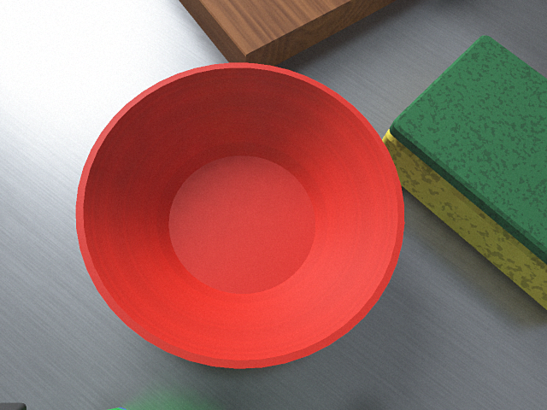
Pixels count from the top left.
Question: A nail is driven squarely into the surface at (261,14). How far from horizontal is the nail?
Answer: 90°

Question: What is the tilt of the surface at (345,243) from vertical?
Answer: 45°

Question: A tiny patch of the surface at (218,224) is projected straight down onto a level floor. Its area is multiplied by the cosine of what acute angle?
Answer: 0°

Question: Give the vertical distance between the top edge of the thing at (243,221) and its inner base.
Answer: 0.8 inches

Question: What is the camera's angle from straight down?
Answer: 22°

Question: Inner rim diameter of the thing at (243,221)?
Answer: 3.5 inches

